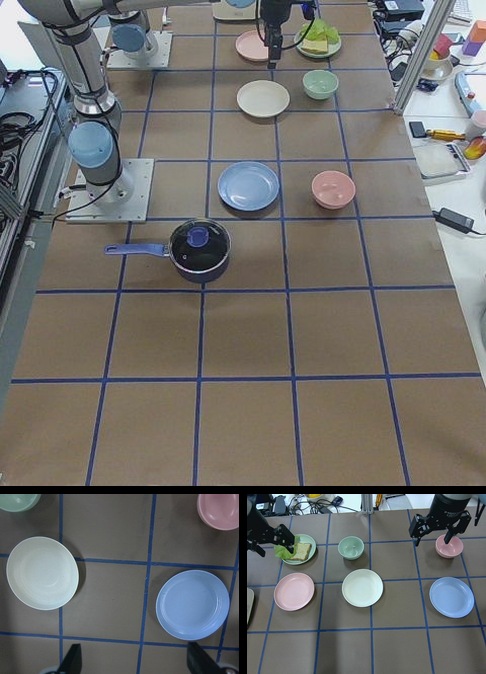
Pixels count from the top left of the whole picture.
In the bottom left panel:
Measure the width of the blue plate at <192, 604> from the image. For the blue plate at <192, 604>, the width is 20.1 cm.
Tell me how far into the scene the blue plate at <192, 604> sits, measured from the camera. The blue plate at <192, 604> sits 50.0 cm from the camera.
Estimate the cream-white plate at <42, 572>'s real width, not how big it looks in the image. The cream-white plate at <42, 572> measures 20.0 cm across.
